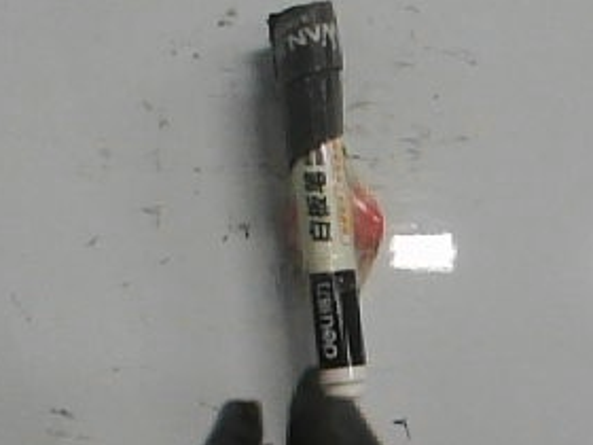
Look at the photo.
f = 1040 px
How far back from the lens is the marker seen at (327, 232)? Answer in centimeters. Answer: 30.3 cm
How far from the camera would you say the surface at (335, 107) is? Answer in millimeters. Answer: 308 mm
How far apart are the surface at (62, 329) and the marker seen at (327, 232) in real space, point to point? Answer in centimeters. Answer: 9.2 cm
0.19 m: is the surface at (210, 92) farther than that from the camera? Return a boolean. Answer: True
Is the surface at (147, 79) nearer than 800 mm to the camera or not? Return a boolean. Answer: True
